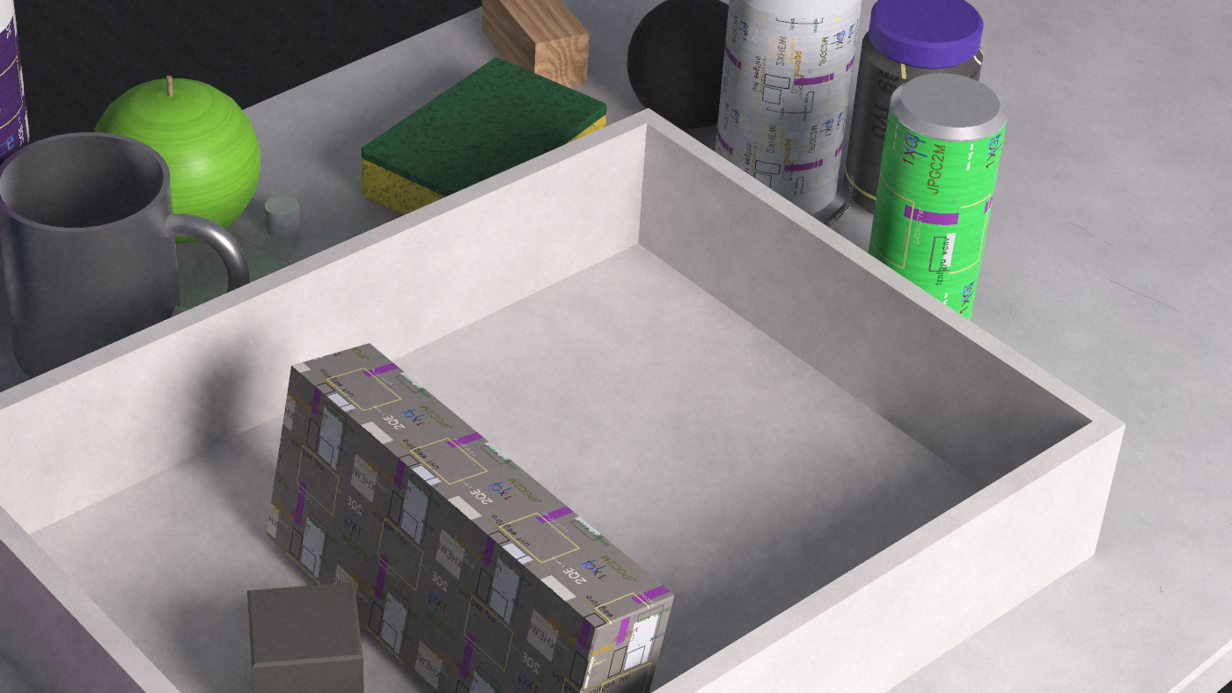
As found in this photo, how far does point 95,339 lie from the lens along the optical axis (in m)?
1.085

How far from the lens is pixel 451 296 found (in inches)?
44.72

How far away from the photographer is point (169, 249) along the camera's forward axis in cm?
109.1

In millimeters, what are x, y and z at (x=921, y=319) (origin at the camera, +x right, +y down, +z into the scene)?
(135, -12, 1069)

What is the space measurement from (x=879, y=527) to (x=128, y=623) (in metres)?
0.324

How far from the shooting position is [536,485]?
0.941 metres

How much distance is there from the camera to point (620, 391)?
1.121 metres

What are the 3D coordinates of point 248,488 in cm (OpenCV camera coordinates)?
(-16.1, 6.2, 105.6)

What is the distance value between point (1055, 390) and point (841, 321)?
125mm

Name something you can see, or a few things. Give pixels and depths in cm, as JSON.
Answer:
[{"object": "block", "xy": [305, 639], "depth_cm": 92.9}, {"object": "ball", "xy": [680, 61], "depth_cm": 125.5}]

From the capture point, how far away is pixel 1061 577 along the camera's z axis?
1.043 meters

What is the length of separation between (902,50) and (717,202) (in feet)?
0.404

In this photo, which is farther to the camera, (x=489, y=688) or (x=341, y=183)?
(x=341, y=183)

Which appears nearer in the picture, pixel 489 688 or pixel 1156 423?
pixel 489 688

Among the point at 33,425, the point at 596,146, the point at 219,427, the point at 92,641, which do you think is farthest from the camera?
the point at 596,146

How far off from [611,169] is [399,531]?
282 millimetres

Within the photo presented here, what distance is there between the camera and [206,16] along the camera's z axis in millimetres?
2921

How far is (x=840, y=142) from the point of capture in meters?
1.236
